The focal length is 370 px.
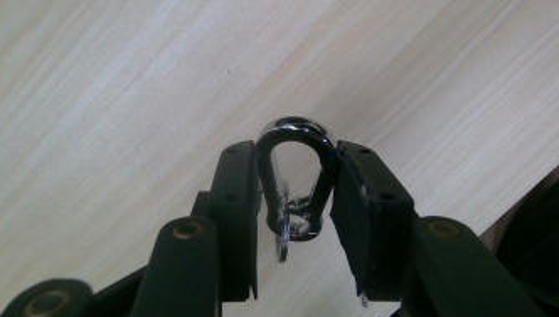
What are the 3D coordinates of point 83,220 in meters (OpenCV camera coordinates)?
(-0.102, 0.032, 0.185)

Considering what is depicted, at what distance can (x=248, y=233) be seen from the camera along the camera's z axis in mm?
75

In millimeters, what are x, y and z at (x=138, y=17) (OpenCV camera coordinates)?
(-67, -67, 168)

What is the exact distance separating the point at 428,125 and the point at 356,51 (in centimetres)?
5.5

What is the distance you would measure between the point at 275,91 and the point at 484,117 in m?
0.111

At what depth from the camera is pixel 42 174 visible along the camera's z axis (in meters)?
0.178

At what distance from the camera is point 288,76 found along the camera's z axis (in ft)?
0.596

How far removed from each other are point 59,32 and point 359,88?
148 millimetres

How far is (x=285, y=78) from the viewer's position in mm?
182

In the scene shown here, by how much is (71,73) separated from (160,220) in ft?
0.279

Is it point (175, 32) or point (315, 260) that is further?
point (315, 260)

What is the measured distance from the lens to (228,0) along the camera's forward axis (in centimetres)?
17.1

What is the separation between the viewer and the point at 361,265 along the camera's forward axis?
83 millimetres

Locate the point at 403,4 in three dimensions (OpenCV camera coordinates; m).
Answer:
(0.061, -0.076, 0.180)

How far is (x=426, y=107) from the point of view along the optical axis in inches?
7.58

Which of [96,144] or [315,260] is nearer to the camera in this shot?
[96,144]

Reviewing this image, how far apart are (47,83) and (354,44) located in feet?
0.496

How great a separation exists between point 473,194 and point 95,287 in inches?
8.36

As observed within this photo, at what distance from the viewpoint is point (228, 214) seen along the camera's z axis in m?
0.075

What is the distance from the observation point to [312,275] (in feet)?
0.674

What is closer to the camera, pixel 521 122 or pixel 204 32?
pixel 204 32
